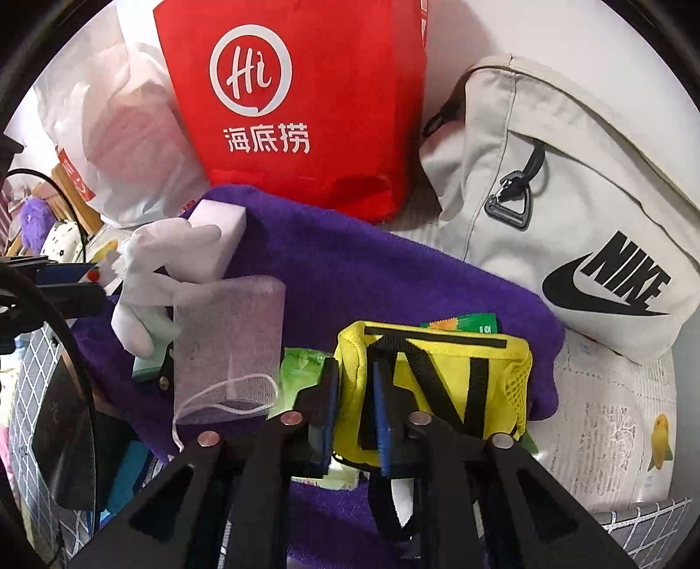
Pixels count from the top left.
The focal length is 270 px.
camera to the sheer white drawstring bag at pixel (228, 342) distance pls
161 millimetres.
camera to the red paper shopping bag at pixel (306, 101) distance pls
154 millimetres.
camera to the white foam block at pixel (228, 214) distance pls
218 millimetres.
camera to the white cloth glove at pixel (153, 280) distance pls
166 millimetres.
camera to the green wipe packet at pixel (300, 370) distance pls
146 millimetres.
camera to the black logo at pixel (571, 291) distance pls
148 millimetres.
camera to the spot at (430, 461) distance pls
59 millimetres.
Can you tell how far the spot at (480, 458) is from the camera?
63 millimetres.
